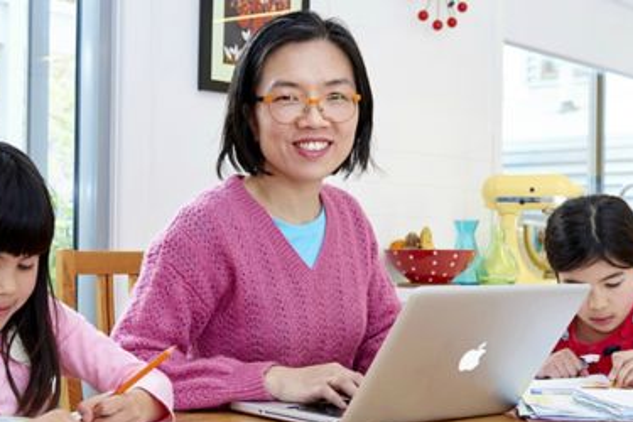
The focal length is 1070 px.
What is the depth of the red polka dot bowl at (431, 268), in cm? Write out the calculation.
Edge pixels: (388, 258), (473, 258)
True size ≈ 26.2 cm
Size in pixels = 473 − 388 = 85 px
Distance = focal length × true size / size in pixels = 1070 × 26.2 / 85 = 329.8 cm
